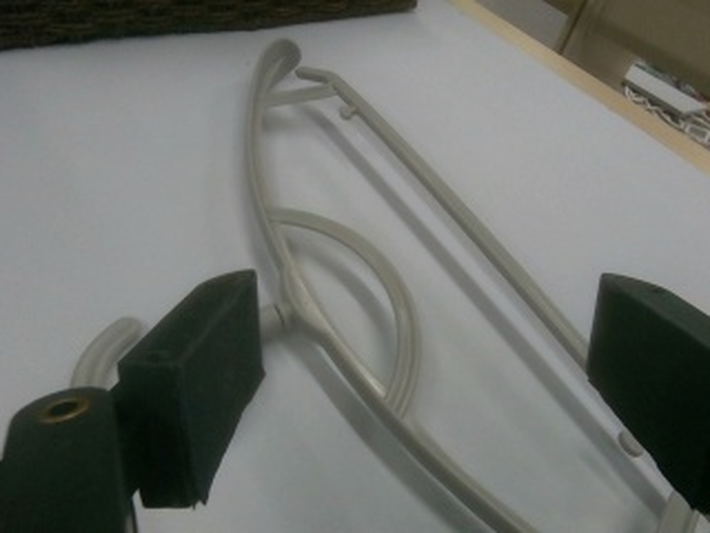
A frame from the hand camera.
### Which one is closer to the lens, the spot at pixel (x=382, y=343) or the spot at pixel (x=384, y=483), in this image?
The spot at pixel (x=384, y=483).

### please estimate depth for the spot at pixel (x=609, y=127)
0.390 metres.

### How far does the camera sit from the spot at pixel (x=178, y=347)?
0.069 metres.

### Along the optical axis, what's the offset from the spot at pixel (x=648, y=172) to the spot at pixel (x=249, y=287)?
-0.262 metres.

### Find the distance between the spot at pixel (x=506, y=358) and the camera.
0.220 metres.

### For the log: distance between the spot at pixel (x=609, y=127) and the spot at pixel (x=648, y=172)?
0.058 metres.

